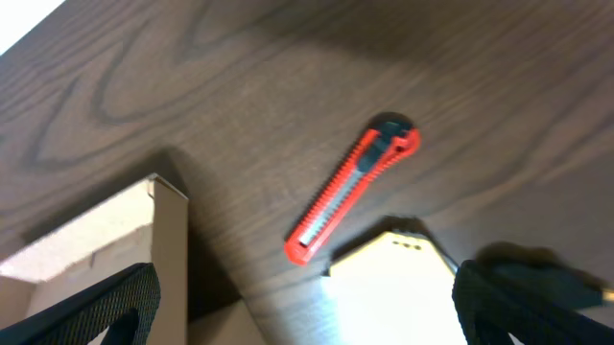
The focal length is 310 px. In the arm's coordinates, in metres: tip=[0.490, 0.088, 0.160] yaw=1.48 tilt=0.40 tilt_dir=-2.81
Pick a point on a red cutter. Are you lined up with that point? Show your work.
Red cutter: at (389, 143)
Going straight down, the gripper lands at: (339, 200)
Error right in the image ≈ 0.038 m
Error up in the image ≈ 0.048 m
Image right, in the arm's axes = (cos(yaw), sin(yaw)) = (cos(1.48), sin(1.48)) = (0.091, 0.996)
Image up, in the arm's axes = (-sin(yaw), cos(yaw)) = (-0.996, 0.091)
Move = error right × image right + error up × image up = 0.038 × (0.091, 0.996) + 0.048 × (-0.996, 0.091) = (-0.044, 0.042) m
New position = tip + move = (0.490, 0.088) + (-0.044, 0.042) = (0.446, 0.130) m
Distance to move = √((-0.044)² + 0.042²) = 0.061 m
Lined up (within 0.02 m)? 0.061 ≥ 0.02, so no
